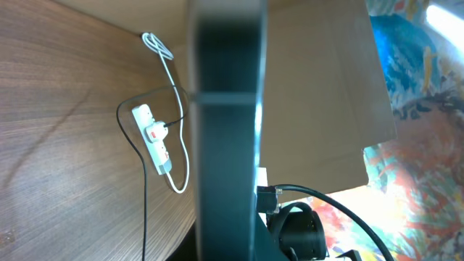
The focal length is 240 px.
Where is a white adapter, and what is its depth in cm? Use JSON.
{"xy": [154, 130], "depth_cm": 62.8}
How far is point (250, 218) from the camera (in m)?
0.06
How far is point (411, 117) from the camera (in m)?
2.29
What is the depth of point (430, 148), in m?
2.29
